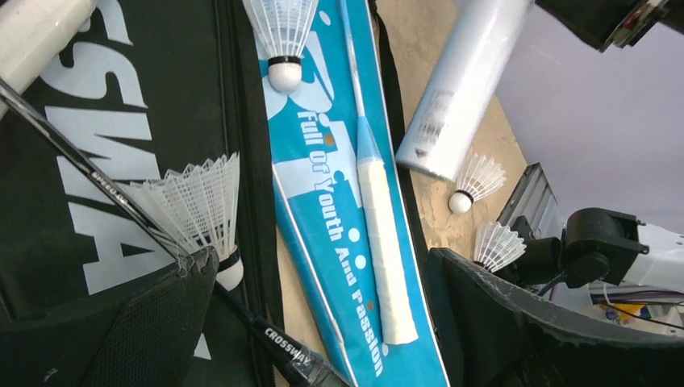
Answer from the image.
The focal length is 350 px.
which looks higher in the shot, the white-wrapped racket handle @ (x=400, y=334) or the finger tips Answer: The finger tips.
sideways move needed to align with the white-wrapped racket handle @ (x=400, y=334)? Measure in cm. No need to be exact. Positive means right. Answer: 5
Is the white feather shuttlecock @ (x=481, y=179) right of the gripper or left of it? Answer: right
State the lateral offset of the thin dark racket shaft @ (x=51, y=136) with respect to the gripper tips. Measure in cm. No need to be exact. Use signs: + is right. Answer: -13
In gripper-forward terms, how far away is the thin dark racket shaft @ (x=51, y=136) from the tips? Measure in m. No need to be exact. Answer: 0.04
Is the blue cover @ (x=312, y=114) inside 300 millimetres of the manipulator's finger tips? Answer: Yes.
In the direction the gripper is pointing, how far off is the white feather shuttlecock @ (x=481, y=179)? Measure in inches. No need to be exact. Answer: 9
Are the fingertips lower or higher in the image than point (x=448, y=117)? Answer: Lower.
